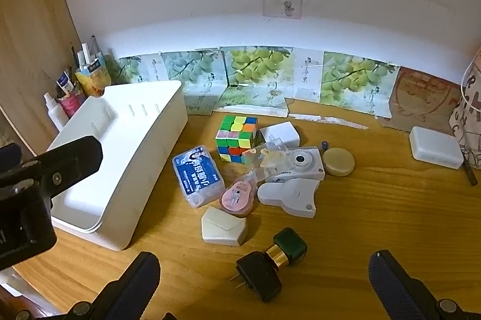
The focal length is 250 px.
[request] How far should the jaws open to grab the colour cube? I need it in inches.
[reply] 2.3 inches
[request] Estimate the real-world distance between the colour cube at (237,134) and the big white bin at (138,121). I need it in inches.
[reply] The distance is about 10.8 inches.
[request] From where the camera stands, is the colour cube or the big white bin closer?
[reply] It's the colour cube.
